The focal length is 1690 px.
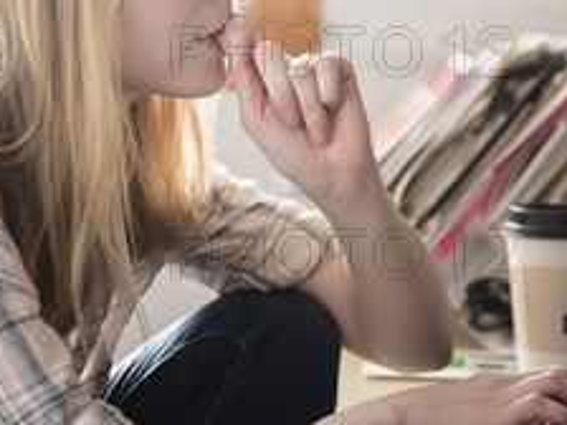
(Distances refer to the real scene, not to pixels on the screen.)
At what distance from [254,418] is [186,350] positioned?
3.3 inches

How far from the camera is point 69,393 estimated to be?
107cm

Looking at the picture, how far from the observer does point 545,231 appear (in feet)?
4.83

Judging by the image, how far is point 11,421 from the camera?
1.05 metres

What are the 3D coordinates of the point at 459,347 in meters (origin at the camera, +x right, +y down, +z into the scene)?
(0.18, 0.14, 1.74)

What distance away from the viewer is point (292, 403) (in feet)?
4.65

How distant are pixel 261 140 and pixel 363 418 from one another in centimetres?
38

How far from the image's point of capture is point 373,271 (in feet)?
5.01

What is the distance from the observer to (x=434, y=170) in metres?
1.75

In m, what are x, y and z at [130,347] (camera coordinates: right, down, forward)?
(-0.19, 0.17, 2.18)

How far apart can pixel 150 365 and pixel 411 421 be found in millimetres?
322

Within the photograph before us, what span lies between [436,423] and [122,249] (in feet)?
0.99

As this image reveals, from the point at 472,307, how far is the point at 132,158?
46 centimetres

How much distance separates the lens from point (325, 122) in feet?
4.83

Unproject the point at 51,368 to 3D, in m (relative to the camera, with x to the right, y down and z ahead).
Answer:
(-0.14, 0.10, 1.07)

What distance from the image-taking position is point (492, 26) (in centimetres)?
210

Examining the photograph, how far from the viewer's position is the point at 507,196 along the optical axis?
5.64 feet

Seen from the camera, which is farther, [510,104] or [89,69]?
[510,104]

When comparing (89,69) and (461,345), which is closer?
(89,69)

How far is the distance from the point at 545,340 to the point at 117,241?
0.41 meters
